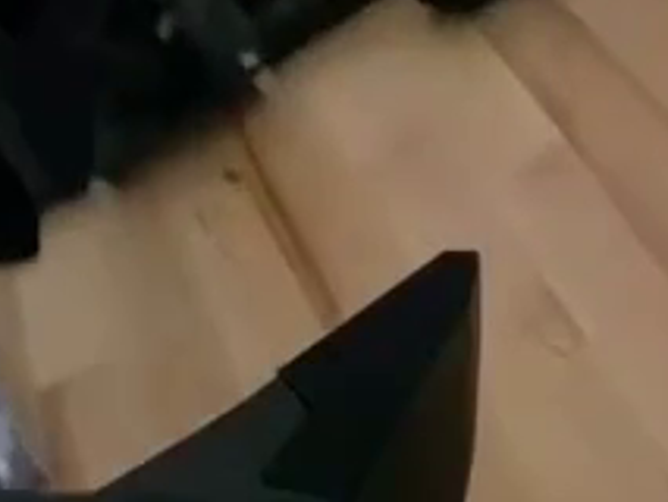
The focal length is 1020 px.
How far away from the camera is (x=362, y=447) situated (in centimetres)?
6.8

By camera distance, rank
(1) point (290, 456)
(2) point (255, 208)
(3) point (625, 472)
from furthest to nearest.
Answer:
(2) point (255, 208) → (3) point (625, 472) → (1) point (290, 456)

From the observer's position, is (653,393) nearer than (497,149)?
Yes

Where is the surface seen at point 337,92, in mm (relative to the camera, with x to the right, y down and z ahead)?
(2, -84, 543)

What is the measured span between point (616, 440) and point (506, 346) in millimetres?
63

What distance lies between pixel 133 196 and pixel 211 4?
113mm

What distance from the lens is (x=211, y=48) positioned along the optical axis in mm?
563

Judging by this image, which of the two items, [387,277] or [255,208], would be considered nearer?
[387,277]

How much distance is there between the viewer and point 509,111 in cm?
48.0

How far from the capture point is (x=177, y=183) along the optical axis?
559 mm

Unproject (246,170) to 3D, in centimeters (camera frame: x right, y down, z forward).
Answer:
(-4.3, -4.2, 54.2)

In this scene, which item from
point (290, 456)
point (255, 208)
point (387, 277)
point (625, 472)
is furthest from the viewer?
point (255, 208)

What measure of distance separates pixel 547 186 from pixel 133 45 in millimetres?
240

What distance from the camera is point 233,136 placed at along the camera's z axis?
1.836 ft

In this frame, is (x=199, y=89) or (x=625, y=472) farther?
(x=199, y=89)

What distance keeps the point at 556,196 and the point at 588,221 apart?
0.071ft

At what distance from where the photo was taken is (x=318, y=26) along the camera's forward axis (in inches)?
22.57

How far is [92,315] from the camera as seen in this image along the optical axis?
53.5 cm

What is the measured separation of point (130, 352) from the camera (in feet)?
1.669

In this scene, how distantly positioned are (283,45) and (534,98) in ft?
0.529

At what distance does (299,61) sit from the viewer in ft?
1.871

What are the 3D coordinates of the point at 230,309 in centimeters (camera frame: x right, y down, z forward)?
(-4.5, 2.6, 49.6)

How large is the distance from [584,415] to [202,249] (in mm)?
221
